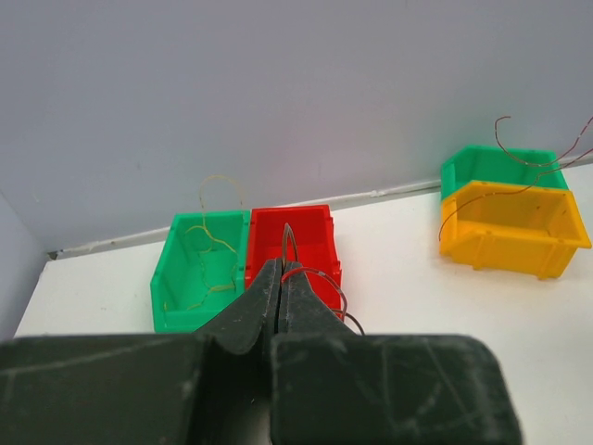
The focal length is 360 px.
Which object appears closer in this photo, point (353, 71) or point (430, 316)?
point (430, 316)

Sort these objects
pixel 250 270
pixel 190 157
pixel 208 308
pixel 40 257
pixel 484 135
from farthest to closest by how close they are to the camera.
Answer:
pixel 484 135, pixel 40 257, pixel 190 157, pixel 208 308, pixel 250 270

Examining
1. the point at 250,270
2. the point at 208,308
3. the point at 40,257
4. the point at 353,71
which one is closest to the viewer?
the point at 250,270

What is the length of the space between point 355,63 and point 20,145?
1.689ft

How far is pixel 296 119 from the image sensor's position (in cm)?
59.2

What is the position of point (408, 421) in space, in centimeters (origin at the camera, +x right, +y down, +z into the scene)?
(0.9, 1.6, 3.0)

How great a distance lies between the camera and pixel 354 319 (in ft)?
1.61

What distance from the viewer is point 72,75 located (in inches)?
19.13

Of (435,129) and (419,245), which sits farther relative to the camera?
(435,129)

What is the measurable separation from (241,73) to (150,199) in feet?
0.89

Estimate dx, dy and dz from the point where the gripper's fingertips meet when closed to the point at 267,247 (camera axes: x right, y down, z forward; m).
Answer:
(-0.045, 0.016, 0.434)

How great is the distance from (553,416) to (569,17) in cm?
58.7

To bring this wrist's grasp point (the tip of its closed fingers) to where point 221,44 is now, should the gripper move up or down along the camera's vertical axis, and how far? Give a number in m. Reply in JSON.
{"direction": "up", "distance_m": 0.270}

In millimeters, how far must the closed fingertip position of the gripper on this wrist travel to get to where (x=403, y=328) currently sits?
376

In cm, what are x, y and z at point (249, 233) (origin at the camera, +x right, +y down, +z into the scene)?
(-7.1, 0.8, 52.2)

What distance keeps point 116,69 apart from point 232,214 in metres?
0.26

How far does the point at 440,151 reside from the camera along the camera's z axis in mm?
691

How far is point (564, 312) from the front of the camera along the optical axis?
47.7cm

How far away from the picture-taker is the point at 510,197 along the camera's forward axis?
566 mm

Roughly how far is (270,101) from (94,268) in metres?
0.40

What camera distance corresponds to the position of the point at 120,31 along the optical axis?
46.4 centimetres

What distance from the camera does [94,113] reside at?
1.719 feet

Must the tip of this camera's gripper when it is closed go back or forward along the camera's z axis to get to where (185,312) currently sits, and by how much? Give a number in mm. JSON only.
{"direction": "forward", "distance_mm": 313}

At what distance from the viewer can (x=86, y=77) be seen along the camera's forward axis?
1.611 feet

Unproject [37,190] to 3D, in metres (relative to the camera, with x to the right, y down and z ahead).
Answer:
(-0.425, -0.060, 0.582)

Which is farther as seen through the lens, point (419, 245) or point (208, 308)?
point (419, 245)

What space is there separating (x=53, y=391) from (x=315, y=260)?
1.773 feet
